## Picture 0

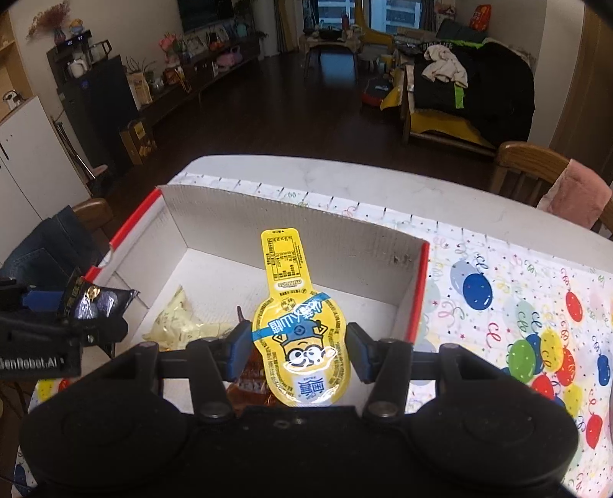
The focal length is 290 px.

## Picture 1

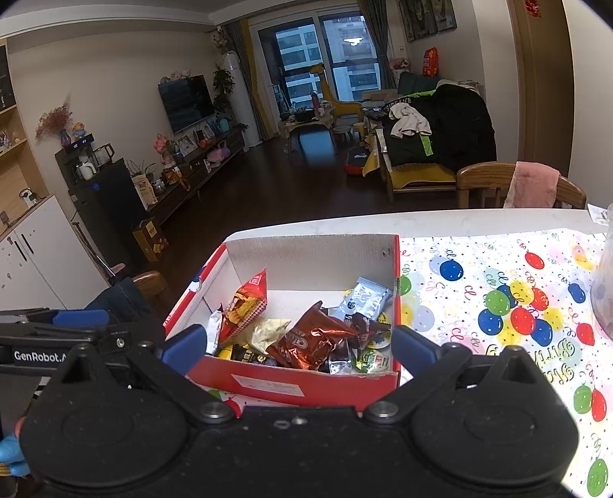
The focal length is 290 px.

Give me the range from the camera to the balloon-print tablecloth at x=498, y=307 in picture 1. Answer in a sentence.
The distance from the camera to the balloon-print tablecloth at x=498, y=307 in picture 1 is 0.354 metres.
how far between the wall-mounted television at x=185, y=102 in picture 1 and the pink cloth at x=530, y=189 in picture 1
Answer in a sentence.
The actual distance between the wall-mounted television at x=185, y=102 in picture 1 and the pink cloth at x=530, y=189 in picture 1 is close to 3.944 metres.
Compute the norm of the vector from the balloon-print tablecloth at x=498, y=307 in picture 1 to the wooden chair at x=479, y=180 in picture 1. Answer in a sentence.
Measured point to point, the balloon-print tablecloth at x=498, y=307 in picture 1 and the wooden chair at x=479, y=180 in picture 1 are 0.513 metres apart.
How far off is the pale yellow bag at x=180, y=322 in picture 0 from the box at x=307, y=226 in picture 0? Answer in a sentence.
The actual distance between the box at x=307, y=226 in picture 0 and the pale yellow bag at x=180, y=322 in picture 0 is close to 0.147 metres.
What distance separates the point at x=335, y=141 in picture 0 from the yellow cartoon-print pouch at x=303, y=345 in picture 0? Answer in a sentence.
The 3D distance between the point at x=335, y=141 in picture 0 and the yellow cartoon-print pouch at x=303, y=345 in picture 0 comes to 1.897 metres.
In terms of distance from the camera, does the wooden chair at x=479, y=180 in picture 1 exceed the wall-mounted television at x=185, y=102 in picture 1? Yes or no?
No.
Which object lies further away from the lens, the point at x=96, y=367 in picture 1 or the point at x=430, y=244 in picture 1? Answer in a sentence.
Of the pair the point at x=96, y=367 in picture 1 and the point at x=430, y=244 in picture 1, the one farther out is the point at x=430, y=244 in picture 1.
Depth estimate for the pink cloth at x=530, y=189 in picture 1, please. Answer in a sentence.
From the look of it, the pink cloth at x=530, y=189 in picture 1 is 0.623 metres from the camera.
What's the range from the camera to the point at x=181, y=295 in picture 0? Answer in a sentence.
The estimated depth of the point at x=181, y=295 in picture 0 from the camera is 0.279 metres.
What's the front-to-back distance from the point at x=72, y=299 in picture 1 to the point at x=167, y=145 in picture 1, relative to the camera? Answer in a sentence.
The range offset of the point at x=167, y=145 in picture 1 beyond the point at x=72, y=299 in picture 1 is 1.428 metres.
